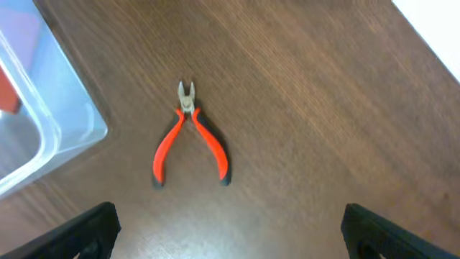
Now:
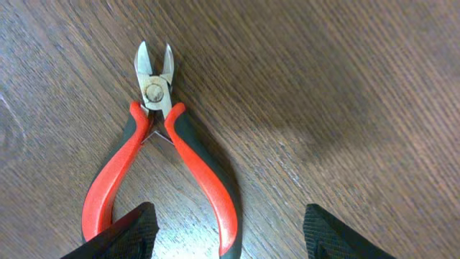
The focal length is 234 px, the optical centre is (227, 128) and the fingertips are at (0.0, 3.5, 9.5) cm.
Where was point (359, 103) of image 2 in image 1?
[282, 104]
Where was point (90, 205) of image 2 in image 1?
[158, 157]
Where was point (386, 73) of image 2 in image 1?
[293, 89]
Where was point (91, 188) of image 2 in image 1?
[158, 148]
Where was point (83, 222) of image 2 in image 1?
[153, 166]
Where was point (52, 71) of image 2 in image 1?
[136, 97]
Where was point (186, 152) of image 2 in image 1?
[202, 129]
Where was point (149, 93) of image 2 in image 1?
[184, 103]
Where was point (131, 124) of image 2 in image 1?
[176, 118]
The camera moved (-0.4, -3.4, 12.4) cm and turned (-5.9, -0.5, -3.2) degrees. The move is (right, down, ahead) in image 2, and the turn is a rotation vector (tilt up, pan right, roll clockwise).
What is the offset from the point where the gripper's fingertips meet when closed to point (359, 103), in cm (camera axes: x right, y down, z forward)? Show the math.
Match in image 1: (282, 104)
Lens distortion: small
Without the rotation = (282, 104) rotated by (5.9, 0.5, 3.2) degrees = (287, 82)
Disparity in x = 287 - 359 = -72 px
Pixels from centre = 287 - 227 = 60 px
Depth = (focal length * move right - pixels from centre * move ahead) / disparity = (234 * (-0.4) - 60 * 12.4) / (-72) = (-93.6 - 744) / (-72) = -837.6 / (-72) = 11.6 cm
Right of the camera = (x - centre x) * depth / focal length = (359 - 227) * 11.6 / 234 = 6.5 cm
Down from the camera = (y - centre y) * depth / focal length = (103 - 128) * 11.6 / 234 = -1.2 cm
From the fingertips = (right, down, depth) - fingertips = (6.5, -1.2, 11.6) - (0.0, 3.5, 9.5) = (6.5, -4.7, 2.1) cm
If I closed now, would that point be between the fingertips? no
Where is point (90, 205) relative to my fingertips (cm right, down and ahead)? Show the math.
Match in image 1: (158, 157)
Lens distortion: small
Without the rotation = (158, 157) rotated by (5.9, 0.5, 3.2) degrees = (160, 129)
Disparity in y = 129 - 205 = -76 px
Pixels from centre = 129 - 128 = 1 px
Depth = (focal length * move down - pixels from centre * move ahead) / disparity = (234 * (-3.4) - 1 * 12.4) / (-76) = (-795.6 - 12.4) / (-76) = -808 / (-76) = 10.6 cm
Right of the camera = (x - centre x) * depth / focal length = (90 - 227) * 10.6 / 234 = -6.2 cm
Down from the camera = (y - centre y) * depth / focal length = (205 - 128) * 10.6 / 234 = 3.5 cm
From the fingertips = (right, down, depth) - fingertips = (-6.2, 3.5, 10.6) - (0.0, 3.5, 9.5) = (-6.2, 0.0, 1.1) cm
If I closed now, would that point be between the fingertips? no
